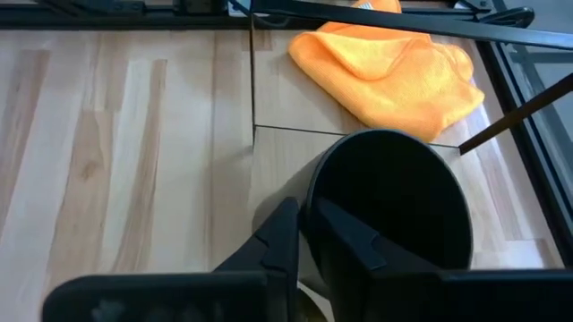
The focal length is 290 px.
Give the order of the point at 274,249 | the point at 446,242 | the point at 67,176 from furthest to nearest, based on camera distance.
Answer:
the point at 67,176
the point at 446,242
the point at 274,249

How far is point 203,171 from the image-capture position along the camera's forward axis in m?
0.298

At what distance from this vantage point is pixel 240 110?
0.327 meters

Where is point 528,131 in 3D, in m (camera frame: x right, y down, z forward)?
(0.276, -0.035, 0.327)

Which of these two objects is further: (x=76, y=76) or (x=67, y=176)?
(x=76, y=76)

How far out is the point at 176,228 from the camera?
27.6 centimetres

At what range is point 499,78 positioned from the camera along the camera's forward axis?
36.0 centimetres

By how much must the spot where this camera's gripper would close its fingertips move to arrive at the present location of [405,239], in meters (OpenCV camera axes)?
(0.049, 0.020, 0.036)

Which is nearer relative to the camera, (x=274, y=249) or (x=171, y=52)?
(x=274, y=249)

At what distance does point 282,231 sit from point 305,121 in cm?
26.2

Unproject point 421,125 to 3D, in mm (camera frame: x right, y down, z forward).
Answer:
(141, -38, 303)

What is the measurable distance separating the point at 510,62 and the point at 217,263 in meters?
0.416

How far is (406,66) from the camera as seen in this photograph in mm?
339

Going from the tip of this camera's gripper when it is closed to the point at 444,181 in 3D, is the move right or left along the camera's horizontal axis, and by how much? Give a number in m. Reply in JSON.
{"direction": "right", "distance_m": 0.062}

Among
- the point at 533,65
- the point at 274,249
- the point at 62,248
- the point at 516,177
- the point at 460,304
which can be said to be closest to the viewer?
the point at 460,304

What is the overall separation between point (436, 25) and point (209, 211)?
0.236m

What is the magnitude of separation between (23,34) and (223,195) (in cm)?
31.0

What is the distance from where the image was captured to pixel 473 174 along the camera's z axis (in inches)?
12.67

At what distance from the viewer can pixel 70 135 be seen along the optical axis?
0.300m

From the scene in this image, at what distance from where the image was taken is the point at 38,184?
0.279 metres

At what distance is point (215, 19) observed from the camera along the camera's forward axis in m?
0.352

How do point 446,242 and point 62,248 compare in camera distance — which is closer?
point 446,242

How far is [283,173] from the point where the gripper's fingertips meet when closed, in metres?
0.149

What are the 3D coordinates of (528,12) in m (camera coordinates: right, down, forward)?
(0.311, -0.190, 0.369)

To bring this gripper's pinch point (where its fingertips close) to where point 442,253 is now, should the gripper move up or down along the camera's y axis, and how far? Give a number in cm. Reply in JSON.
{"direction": "down", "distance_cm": 2.2}

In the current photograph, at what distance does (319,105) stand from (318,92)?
17 mm

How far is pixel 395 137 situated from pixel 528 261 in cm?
27.7
